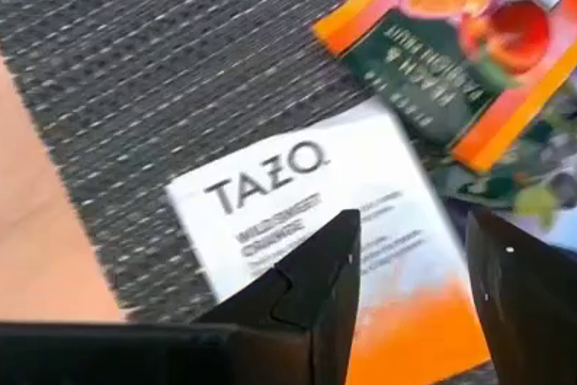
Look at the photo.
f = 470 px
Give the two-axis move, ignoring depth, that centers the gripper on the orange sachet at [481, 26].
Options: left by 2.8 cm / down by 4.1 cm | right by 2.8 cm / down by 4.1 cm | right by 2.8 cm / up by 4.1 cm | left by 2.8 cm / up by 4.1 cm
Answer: right by 2.8 cm / up by 4.1 cm
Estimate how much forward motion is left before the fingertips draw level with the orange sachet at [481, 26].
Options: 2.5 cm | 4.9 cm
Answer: 4.9 cm
